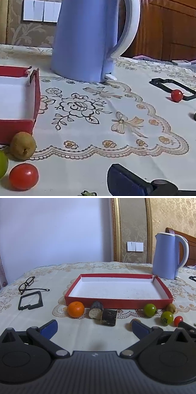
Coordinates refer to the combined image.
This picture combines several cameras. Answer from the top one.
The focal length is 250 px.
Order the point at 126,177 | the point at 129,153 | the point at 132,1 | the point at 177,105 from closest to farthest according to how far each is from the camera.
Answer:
the point at 126,177, the point at 129,153, the point at 132,1, the point at 177,105

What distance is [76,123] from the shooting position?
1.176 feet

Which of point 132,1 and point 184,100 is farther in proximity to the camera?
point 184,100

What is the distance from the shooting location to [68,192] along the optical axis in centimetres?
22.8

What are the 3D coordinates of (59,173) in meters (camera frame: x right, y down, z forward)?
(-0.039, 0.079, 0.251)

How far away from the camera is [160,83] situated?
2.029ft

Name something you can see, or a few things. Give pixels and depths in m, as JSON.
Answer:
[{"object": "red tomato", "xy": [24, 176], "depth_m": 0.211}, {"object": "kettle", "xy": [92, 27], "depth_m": 0.500}]

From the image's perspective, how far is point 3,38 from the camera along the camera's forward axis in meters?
0.933

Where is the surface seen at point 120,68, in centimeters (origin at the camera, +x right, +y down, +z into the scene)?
(6.3, -8.2, 69.3)

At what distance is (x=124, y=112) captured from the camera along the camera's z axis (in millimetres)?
430

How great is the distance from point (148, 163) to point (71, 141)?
102 mm

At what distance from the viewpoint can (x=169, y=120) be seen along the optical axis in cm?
43.5

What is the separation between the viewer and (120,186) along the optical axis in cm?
12.1

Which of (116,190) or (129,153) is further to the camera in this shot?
(129,153)

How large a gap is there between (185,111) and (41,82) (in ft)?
0.975

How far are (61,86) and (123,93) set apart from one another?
0.129 metres

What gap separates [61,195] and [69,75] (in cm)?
33.9

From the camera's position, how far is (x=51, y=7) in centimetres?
98.5
